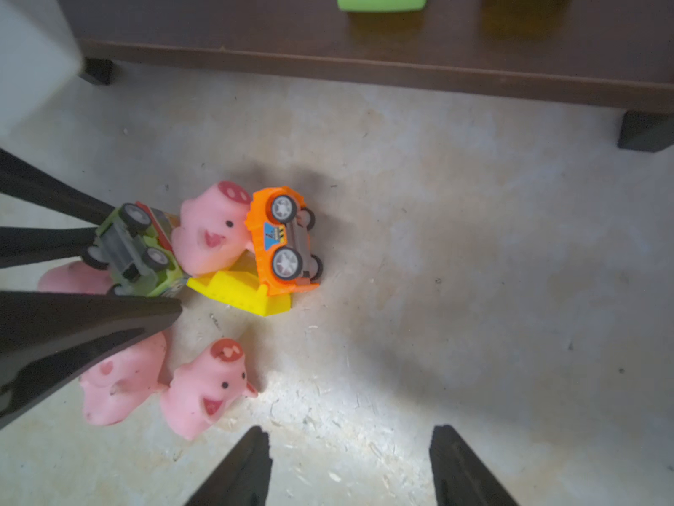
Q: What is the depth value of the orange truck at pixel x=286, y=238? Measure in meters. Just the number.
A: 0.118
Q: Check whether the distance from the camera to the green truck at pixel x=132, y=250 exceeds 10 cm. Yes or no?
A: Yes
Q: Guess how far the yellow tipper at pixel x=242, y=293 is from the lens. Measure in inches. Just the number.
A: 5.0
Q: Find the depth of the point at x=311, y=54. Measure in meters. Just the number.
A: 0.106
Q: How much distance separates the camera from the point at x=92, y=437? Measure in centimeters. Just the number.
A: 17.8
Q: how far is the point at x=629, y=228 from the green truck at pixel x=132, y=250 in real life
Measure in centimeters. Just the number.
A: 21.3
